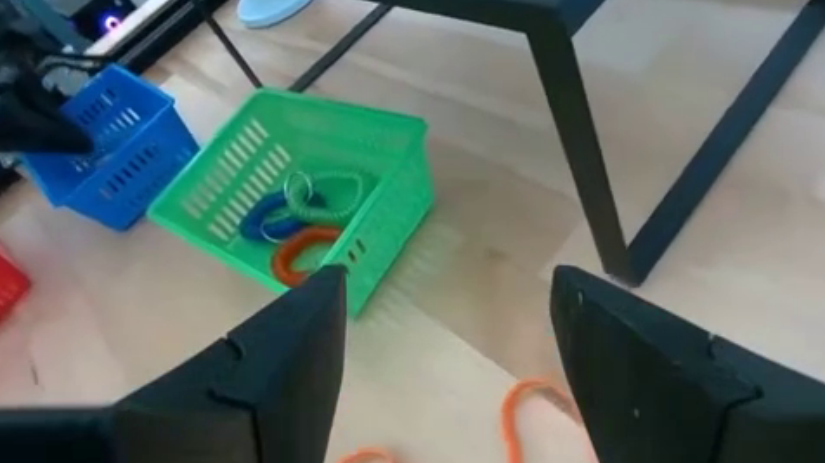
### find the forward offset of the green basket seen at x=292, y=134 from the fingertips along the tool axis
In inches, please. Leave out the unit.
11.2

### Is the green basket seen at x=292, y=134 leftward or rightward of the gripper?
left

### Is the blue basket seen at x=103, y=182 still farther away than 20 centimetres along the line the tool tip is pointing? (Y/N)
Y.

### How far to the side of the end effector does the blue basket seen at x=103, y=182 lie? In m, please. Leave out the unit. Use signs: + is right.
-0.231

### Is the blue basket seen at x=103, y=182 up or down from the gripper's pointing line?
down

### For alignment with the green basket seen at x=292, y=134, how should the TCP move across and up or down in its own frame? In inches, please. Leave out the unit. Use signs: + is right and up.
(-3.5, -1.7)

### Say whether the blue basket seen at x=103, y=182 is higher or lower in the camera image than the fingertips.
Higher.

